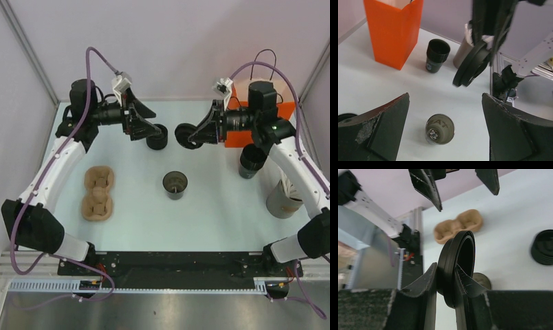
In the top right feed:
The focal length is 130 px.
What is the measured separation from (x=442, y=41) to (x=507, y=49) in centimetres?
51.3

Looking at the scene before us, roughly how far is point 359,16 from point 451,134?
2.310 ft

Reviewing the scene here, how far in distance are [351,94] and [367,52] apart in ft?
0.677

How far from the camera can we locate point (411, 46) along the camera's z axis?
1.932 ft

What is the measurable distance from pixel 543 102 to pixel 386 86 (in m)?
0.816

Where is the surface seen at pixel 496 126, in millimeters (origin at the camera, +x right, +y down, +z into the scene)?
(41, 37, 107)

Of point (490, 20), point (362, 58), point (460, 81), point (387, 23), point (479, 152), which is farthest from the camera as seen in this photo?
point (362, 58)

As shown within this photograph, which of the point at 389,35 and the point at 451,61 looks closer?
the point at 389,35

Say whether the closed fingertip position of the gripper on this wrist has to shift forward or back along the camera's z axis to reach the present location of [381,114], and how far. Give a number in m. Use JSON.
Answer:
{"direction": "back", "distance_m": 0.060}

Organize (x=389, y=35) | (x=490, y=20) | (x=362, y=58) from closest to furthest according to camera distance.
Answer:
(x=490, y=20) → (x=389, y=35) → (x=362, y=58)

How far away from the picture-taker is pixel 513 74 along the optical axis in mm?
555

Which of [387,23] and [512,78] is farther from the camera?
[512,78]

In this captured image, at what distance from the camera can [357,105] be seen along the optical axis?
432 millimetres

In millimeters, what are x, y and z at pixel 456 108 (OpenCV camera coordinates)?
(39, 110, 542)

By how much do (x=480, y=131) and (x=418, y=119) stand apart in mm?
249

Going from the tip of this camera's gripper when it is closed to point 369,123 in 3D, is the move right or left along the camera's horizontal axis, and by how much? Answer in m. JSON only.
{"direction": "left", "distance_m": 0.042}

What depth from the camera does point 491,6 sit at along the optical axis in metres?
0.210

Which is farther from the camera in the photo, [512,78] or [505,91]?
[505,91]

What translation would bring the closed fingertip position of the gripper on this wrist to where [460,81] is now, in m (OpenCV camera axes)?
(0.023, -0.018, 0.050)

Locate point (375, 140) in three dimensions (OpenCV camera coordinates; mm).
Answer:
(-43, 36, 79)

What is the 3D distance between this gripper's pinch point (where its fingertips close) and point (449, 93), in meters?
0.425

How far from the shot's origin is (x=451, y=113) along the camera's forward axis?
522 mm

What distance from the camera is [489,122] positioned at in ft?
0.409

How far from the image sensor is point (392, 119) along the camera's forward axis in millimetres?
104

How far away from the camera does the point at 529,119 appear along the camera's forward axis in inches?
3.03

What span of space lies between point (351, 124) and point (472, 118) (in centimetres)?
51.5

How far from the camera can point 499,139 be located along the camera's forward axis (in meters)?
0.101
